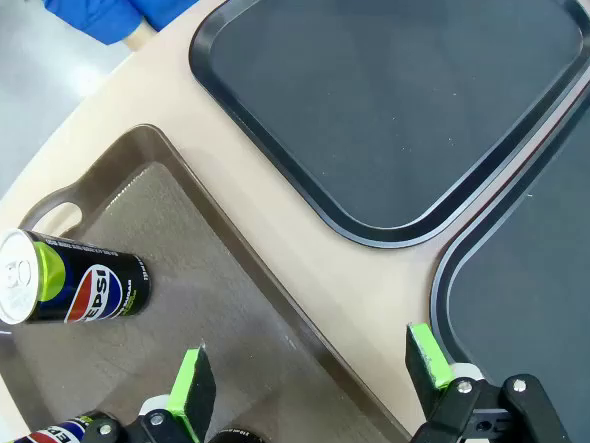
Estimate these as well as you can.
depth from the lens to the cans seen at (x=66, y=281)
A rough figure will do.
0.16 m.
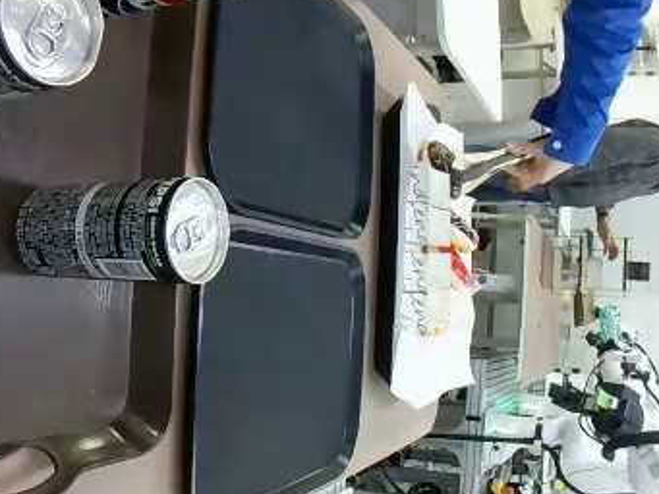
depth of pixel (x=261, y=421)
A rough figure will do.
0.63 m.
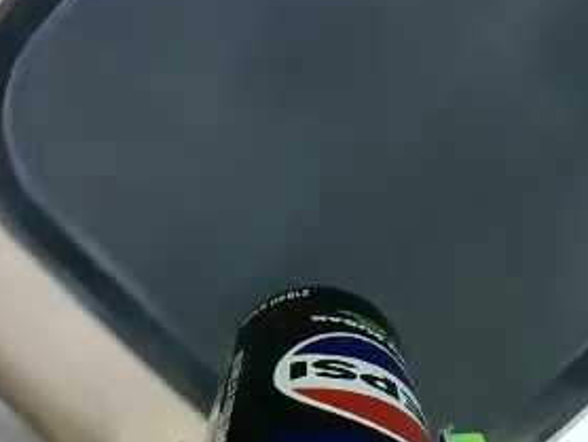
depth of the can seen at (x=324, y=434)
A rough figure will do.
0.12 m.
